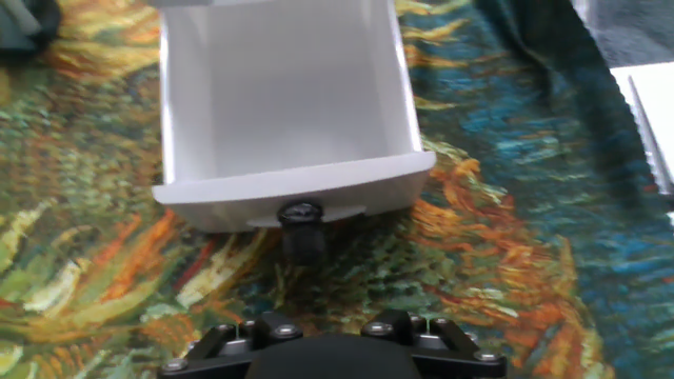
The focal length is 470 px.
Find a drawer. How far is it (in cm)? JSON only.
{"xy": [284, 95], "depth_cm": 39.8}
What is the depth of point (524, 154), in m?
0.38
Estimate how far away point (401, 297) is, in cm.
34.5
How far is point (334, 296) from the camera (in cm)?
34.6
